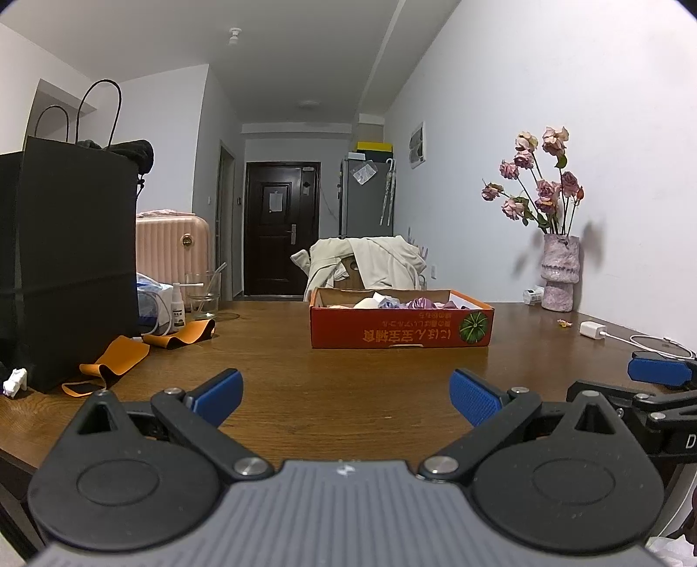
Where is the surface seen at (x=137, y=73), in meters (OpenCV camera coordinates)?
(-2.177, -2.249, 2.269)

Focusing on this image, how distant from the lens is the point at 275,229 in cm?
489.6

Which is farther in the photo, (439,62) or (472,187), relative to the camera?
(439,62)

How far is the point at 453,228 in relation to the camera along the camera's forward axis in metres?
1.90

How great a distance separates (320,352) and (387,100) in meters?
3.59

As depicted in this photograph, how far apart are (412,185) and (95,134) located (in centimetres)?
331.9

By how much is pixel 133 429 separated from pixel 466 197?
1.87 meters

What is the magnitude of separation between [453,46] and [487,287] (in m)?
1.57

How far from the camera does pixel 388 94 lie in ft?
10.12

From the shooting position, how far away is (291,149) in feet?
15.39

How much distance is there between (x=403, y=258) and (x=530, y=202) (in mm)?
612

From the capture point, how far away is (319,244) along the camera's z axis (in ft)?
4.81

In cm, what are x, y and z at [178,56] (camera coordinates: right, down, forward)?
(-159.6, -221.5, 215.6)

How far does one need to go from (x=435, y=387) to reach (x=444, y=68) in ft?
7.29

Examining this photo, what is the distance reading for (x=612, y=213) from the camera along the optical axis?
0.69 metres

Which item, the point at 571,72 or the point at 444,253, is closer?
the point at 571,72

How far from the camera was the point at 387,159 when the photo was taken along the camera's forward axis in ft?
10.56

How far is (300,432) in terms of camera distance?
0.955 ft

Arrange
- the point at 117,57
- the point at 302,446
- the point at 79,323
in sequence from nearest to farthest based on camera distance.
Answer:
the point at 302,446, the point at 79,323, the point at 117,57

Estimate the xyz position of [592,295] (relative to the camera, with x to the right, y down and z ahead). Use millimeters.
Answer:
(757, 12, 802)

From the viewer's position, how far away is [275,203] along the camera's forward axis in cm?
483.1

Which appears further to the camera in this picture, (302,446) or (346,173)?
(346,173)

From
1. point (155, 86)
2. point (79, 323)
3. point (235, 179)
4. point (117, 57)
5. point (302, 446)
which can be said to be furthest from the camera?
point (235, 179)
